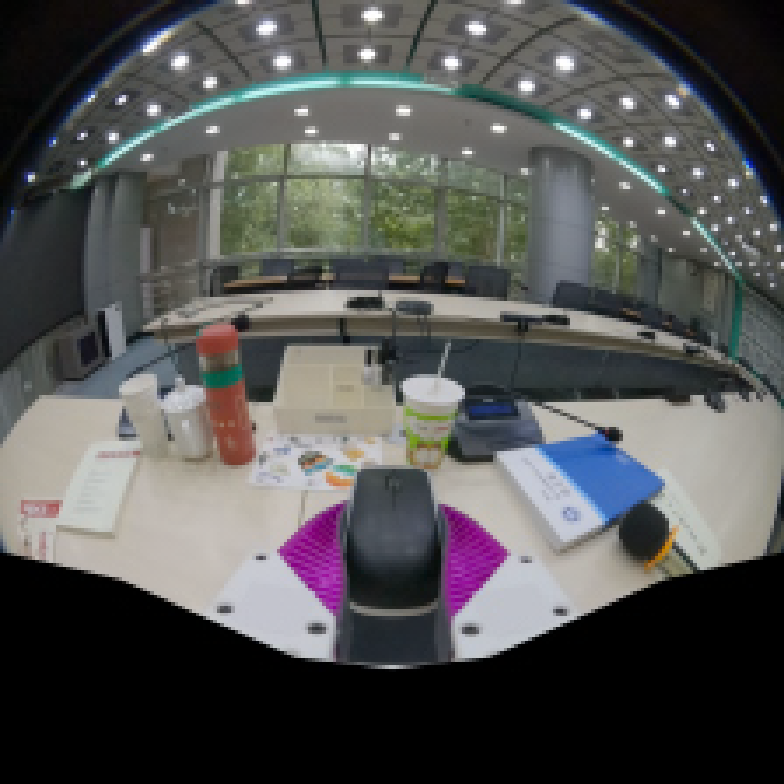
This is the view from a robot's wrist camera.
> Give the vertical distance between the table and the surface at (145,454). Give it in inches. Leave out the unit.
0.0
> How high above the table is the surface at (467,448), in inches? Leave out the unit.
0.8
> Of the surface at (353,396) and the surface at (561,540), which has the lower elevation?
surface at (561,540)
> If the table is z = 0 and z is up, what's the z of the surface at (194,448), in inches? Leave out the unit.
1.3
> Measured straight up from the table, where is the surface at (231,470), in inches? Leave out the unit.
0.0
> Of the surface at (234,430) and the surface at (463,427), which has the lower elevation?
surface at (463,427)
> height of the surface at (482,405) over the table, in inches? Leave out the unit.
2.2
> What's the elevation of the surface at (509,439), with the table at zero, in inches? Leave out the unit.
1.0
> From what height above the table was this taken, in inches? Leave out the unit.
12.6
